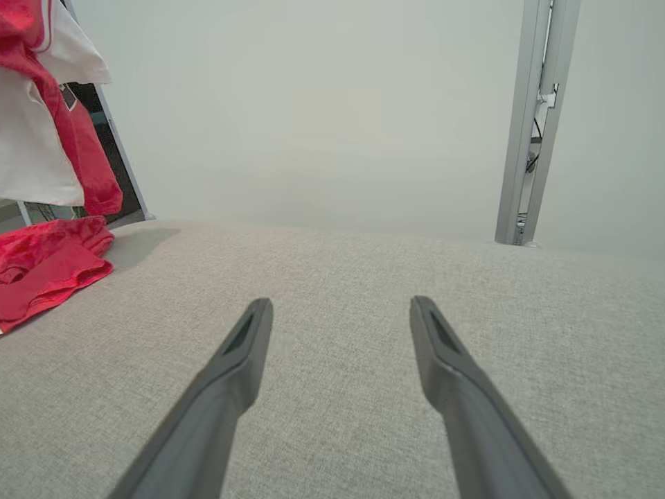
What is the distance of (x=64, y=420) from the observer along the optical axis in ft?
0.673

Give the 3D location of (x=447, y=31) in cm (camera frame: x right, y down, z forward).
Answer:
(17.1, -32.4, 49.8)

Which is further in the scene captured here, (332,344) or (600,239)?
(600,239)

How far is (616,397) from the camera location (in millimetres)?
178

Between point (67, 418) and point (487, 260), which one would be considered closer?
point (67, 418)

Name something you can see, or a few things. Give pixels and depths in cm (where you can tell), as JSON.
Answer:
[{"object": "garment", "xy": [12, 138]}, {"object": "grey post", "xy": [534, 118], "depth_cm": 50.8}]

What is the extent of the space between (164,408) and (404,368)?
0.146 meters

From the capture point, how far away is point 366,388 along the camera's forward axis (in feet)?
0.650

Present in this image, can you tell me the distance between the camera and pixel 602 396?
0.180 meters

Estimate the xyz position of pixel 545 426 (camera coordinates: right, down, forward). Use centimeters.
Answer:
(10.6, 8.9, 16.7)

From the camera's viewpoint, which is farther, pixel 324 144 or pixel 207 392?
pixel 324 144

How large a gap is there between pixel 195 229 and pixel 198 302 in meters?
0.204

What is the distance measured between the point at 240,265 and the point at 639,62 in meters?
0.568

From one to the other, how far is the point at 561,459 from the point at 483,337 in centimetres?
8.3

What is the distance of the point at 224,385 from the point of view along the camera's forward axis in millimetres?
77

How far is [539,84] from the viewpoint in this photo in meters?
0.487

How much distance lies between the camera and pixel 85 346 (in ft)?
0.865

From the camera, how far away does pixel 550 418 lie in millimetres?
170
